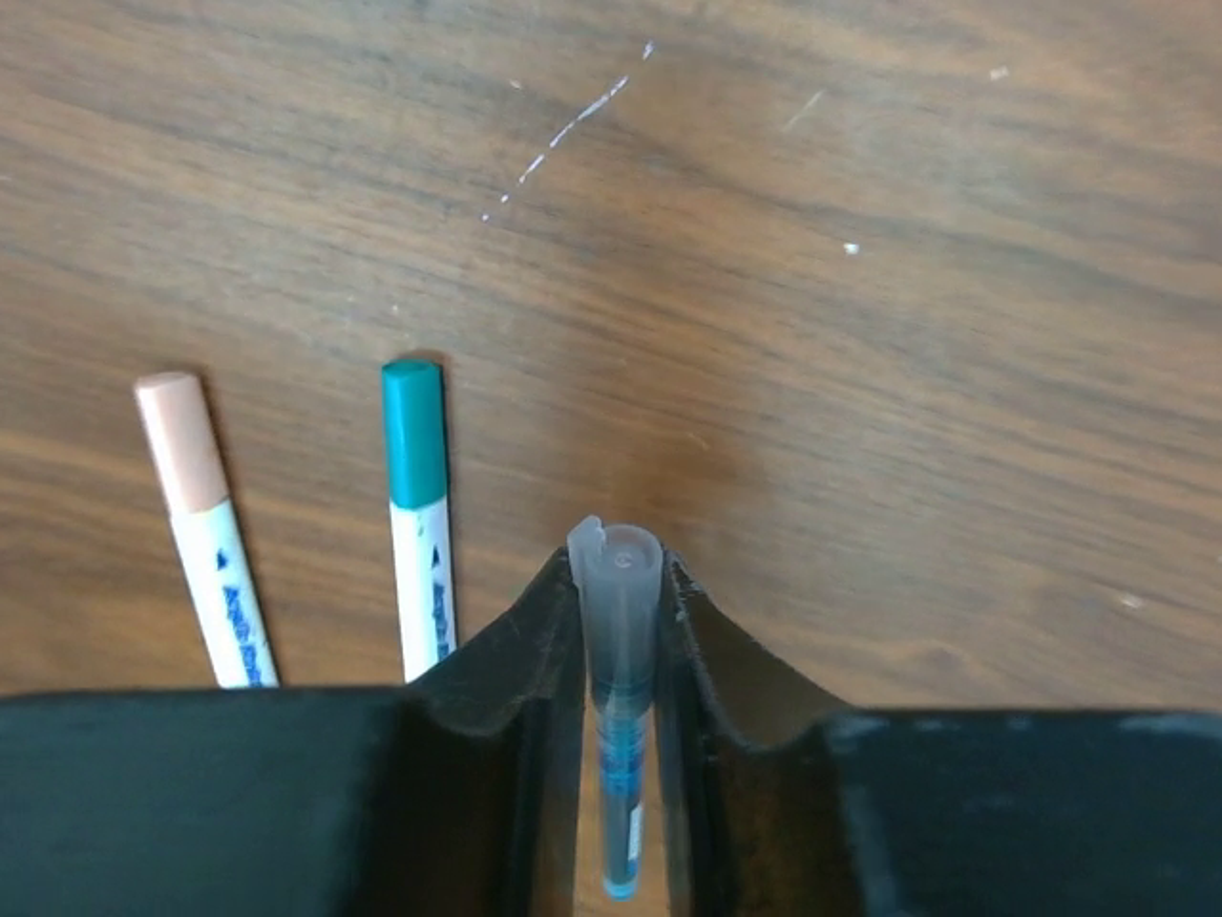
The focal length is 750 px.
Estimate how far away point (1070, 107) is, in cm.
13.2
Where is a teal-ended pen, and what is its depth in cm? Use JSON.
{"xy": [421, 518], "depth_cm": 16.4}
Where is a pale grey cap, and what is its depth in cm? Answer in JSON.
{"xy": [615, 560], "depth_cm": 13.0}
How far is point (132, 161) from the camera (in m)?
0.147
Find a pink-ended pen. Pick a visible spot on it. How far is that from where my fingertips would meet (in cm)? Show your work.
Where the fingertips would meet: at (619, 560), depth: about 14.9 cm
Pink-ended pen: at (201, 518), depth: about 17.0 cm
Forward = object depth - fingertip depth = 17.0 - 14.9 = 2.1 cm
Right of the fingertips: about -9.5 cm
Down from the fingertips: about -0.7 cm
Distance = sqrt(forward^2 + right^2 + down^2) = sqrt(2.1^2 + (-9.5)^2 + (-0.7)^2) = 9.8 cm
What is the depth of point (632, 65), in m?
0.134
